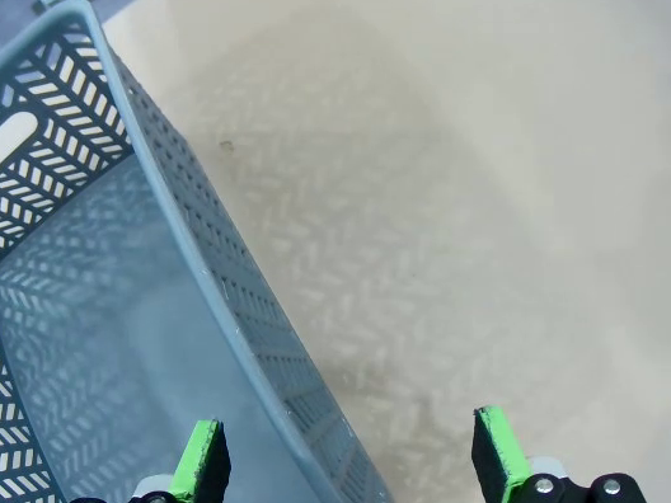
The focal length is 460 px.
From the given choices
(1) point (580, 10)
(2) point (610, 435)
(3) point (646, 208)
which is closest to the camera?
(2) point (610, 435)

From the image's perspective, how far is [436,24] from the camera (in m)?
0.283

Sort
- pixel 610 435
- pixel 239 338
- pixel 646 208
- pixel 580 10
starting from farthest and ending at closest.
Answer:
pixel 580 10, pixel 646 208, pixel 610 435, pixel 239 338

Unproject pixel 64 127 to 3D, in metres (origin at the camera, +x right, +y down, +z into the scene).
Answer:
(-0.162, -0.075, 0.235)

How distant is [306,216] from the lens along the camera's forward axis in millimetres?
266

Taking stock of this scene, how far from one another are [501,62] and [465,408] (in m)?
0.216

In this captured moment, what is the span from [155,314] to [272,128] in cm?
13.6

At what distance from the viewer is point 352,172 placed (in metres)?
0.268

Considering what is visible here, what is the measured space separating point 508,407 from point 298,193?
0.172 m

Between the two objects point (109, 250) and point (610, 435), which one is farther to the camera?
point (109, 250)

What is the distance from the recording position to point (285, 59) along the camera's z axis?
0.292 meters

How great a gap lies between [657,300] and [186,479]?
265 millimetres

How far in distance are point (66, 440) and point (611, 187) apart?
1.280 ft

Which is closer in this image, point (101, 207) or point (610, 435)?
point (610, 435)

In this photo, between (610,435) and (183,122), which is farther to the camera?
(183,122)

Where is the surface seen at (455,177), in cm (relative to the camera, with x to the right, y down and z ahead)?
(7.0, -4.4, 25.9)

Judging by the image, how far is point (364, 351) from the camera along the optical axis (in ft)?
0.807

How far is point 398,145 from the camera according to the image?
0.268 m

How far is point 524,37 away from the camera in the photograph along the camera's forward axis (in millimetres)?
273

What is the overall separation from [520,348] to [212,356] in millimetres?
174

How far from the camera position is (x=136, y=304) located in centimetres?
26.7

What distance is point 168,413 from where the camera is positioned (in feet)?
0.824

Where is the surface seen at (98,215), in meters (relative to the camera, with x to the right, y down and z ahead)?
(-0.161, -0.026, 0.283)
